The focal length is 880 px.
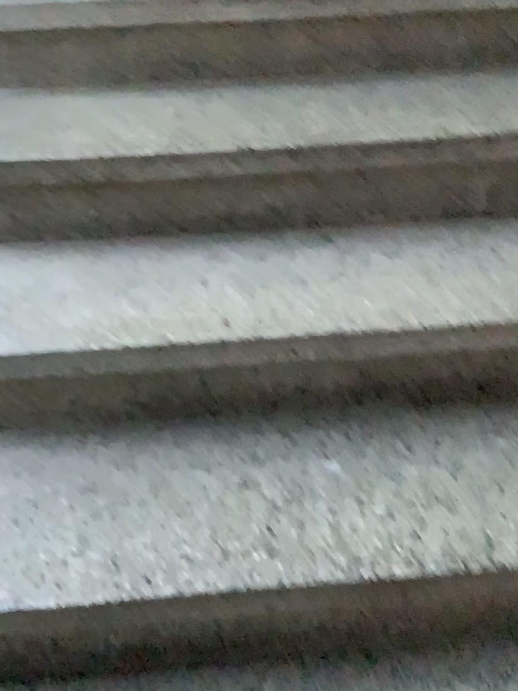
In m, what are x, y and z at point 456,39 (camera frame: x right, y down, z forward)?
(0.37, -0.57, 1.64)

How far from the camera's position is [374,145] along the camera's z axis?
4.73 feet

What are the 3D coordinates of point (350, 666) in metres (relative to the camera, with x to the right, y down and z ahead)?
(0.12, 0.42, 1.15)

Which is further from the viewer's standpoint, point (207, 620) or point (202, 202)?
point (202, 202)

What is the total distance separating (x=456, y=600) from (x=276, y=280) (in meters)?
0.54

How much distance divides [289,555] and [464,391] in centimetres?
41

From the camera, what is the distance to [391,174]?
1.45m

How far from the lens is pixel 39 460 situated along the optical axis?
1.28 m

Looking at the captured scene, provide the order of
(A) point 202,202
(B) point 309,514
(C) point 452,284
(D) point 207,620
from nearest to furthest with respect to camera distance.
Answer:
(D) point 207,620
(B) point 309,514
(C) point 452,284
(A) point 202,202

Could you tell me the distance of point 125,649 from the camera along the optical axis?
115cm

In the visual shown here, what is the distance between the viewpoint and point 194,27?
5.31 feet

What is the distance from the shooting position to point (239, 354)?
1.25 meters

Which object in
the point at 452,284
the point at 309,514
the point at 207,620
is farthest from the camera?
the point at 452,284

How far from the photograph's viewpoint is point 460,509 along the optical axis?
1148 millimetres

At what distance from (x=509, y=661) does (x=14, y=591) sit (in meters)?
0.64

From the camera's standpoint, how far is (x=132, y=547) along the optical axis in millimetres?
1126

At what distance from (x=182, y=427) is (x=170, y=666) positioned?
0.35 m

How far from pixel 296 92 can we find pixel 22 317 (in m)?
0.67

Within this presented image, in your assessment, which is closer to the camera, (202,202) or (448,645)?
(448,645)

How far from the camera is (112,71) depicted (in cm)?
166

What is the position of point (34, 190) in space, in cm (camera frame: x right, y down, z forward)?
(-37, -25, 145)

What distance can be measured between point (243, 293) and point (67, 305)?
0.87 feet
